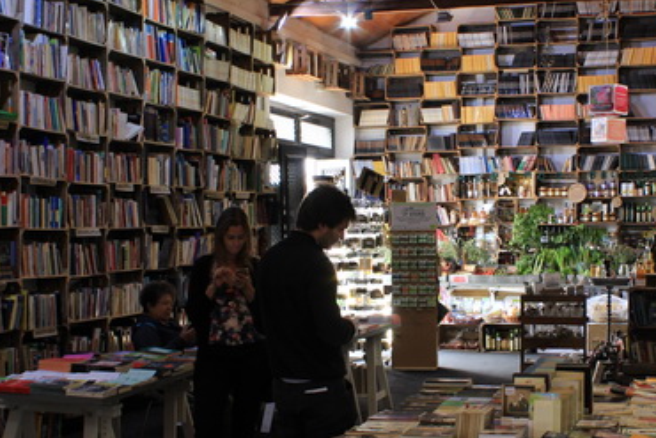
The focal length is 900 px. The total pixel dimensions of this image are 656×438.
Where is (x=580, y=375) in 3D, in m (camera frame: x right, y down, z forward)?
(1.06, 0.66, 3.71)

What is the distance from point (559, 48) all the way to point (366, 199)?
408cm

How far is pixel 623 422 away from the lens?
11.0 ft

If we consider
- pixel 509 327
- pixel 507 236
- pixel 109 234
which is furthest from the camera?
pixel 507 236

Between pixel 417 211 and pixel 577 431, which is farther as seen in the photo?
pixel 417 211

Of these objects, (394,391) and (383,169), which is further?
(383,169)

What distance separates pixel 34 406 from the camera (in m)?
4.59

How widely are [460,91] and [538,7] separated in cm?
168

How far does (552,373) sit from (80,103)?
5.02m

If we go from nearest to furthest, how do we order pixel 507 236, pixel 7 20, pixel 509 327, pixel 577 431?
pixel 577 431 → pixel 7 20 → pixel 509 327 → pixel 507 236

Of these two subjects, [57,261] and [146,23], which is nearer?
[57,261]

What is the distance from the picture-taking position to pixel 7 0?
21.9 feet

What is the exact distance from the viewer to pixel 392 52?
14122 mm

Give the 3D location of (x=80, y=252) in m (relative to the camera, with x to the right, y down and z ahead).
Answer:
(-1.98, 0.27, 7.41)

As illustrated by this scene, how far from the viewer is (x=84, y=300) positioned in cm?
743

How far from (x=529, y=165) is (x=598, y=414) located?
9852 mm

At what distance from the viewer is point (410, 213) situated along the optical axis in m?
9.16

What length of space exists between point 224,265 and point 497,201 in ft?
30.6

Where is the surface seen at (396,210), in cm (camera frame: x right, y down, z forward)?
(70, -9, 918)

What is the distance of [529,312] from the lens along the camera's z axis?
853 cm

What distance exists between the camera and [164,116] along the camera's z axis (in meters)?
8.75

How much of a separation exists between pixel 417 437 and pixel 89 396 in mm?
1797

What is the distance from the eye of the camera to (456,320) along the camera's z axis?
11.0 metres
